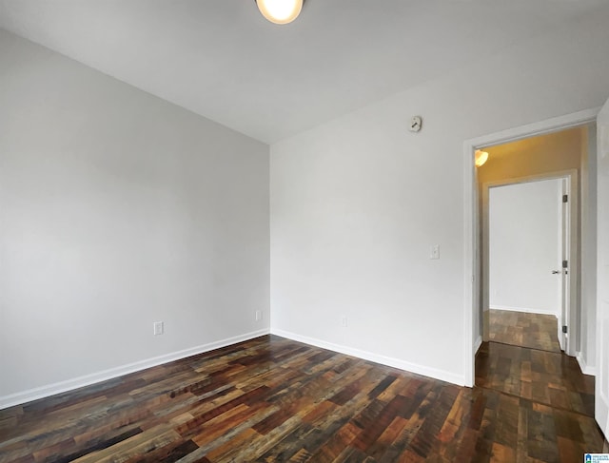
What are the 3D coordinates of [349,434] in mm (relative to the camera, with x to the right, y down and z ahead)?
(285, 1284, 1796)

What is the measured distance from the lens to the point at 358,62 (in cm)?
238

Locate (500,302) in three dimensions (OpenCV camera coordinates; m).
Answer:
(3.84, 1.40, 5.60)

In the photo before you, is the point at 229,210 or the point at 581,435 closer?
the point at 581,435

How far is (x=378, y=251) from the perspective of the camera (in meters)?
2.96

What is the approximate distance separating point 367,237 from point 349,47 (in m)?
1.74

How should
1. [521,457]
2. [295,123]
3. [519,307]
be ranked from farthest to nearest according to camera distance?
[519,307]
[295,123]
[521,457]

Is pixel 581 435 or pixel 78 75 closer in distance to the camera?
pixel 581 435

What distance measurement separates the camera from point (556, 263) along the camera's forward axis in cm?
508

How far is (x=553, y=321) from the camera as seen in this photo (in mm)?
4543

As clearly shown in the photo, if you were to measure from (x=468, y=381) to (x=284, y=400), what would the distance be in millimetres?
1538

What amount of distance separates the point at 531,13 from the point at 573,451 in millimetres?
2707

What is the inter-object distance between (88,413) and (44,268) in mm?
1154

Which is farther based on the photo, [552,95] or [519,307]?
[519,307]

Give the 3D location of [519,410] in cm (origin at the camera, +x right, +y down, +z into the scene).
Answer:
(155, 129, 205)

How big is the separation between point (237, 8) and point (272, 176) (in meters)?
2.32

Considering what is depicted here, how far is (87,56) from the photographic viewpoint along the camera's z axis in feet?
7.82

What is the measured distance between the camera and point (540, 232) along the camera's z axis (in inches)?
205

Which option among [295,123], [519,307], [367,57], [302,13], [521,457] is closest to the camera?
[521,457]

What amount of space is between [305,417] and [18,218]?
2596 millimetres

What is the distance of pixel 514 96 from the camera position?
2.22 m

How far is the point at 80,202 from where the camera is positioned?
245 centimetres

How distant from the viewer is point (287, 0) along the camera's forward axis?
5.66ft
